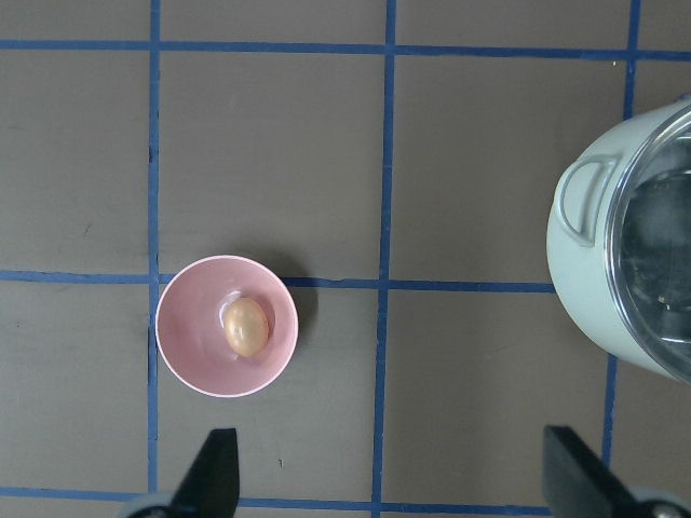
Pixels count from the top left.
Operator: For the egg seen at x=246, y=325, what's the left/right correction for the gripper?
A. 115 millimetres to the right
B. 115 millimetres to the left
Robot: B
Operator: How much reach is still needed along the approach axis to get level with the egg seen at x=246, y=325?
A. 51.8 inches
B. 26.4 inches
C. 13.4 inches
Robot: C
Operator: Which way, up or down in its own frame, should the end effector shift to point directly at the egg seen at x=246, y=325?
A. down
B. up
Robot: A
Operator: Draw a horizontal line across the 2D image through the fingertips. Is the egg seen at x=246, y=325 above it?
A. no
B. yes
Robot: B
